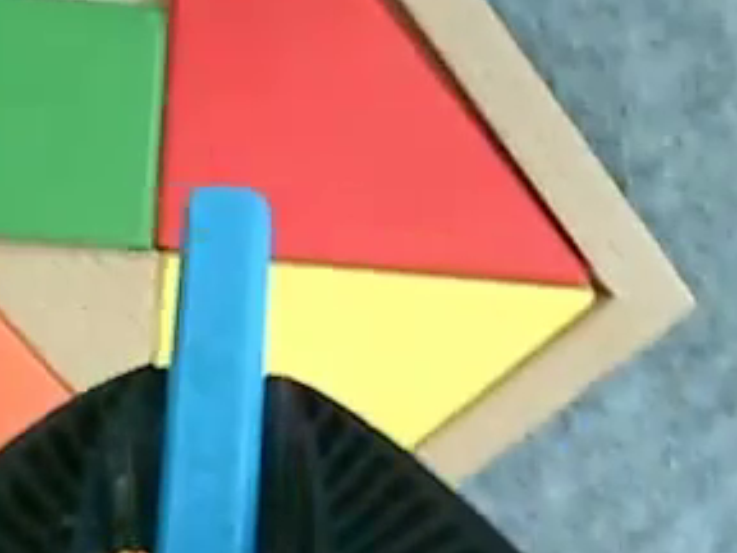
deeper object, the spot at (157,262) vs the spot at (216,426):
The spot at (157,262)
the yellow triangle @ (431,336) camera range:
7.2 inches
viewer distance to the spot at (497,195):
7.0 inches
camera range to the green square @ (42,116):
6.4 inches
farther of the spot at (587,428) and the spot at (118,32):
The spot at (587,428)
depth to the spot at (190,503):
4.4 inches
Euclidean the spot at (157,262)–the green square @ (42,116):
1.1 inches
